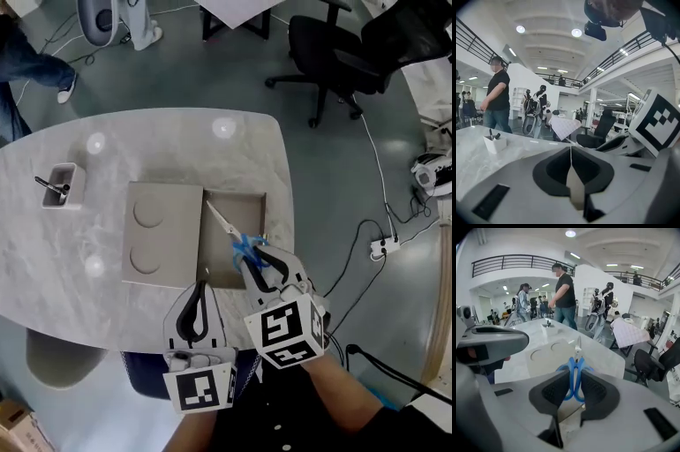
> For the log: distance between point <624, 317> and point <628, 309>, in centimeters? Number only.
57
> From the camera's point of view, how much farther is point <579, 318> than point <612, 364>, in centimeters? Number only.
349
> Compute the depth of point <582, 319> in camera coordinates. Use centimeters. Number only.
366
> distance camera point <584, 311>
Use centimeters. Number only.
396
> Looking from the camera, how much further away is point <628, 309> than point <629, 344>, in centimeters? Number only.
131
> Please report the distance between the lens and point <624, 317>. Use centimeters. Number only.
231
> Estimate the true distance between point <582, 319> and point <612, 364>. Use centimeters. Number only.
369
